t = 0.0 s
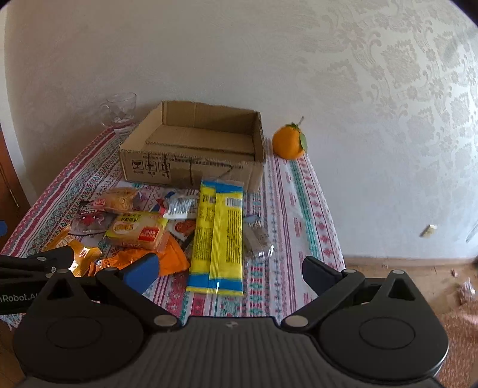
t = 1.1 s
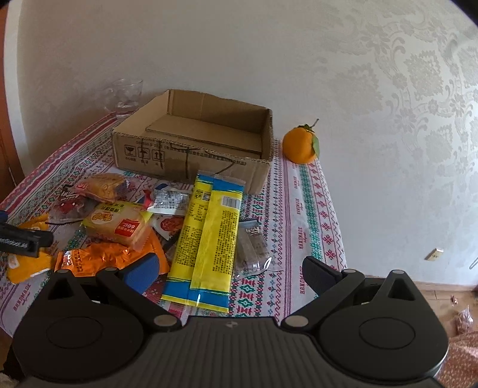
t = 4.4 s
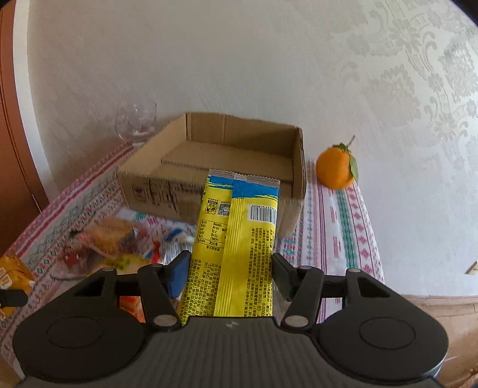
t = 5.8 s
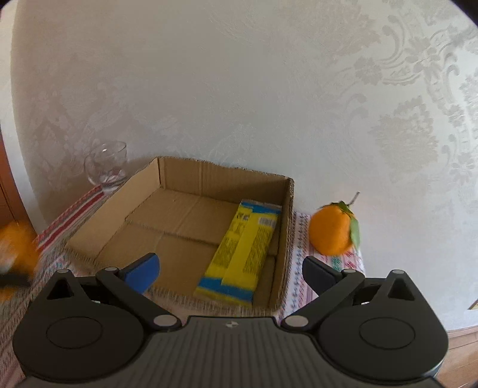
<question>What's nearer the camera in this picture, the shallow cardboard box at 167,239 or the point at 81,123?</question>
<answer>the shallow cardboard box at 167,239</answer>
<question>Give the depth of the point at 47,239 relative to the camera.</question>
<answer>about 0.294 m</answer>
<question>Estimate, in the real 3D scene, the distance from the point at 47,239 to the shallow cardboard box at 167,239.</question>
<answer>about 0.239 m</answer>
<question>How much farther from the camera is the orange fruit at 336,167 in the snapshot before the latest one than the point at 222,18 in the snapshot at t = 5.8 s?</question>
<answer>0.110 m</answer>
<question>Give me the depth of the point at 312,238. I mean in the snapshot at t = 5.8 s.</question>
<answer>about 0.337 m</answer>
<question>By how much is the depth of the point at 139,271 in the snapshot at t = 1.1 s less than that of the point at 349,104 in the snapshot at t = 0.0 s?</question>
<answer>0.401 m</answer>
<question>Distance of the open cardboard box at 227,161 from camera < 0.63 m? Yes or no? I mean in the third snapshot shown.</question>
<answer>yes</answer>
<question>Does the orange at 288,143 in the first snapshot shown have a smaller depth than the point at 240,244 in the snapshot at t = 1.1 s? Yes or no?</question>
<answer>no</answer>
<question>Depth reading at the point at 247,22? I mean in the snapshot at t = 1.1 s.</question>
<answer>about 0.368 m</answer>
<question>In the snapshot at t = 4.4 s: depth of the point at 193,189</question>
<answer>about 0.260 m</answer>
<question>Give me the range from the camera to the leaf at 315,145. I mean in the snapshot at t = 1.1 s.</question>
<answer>about 0.441 m</answer>
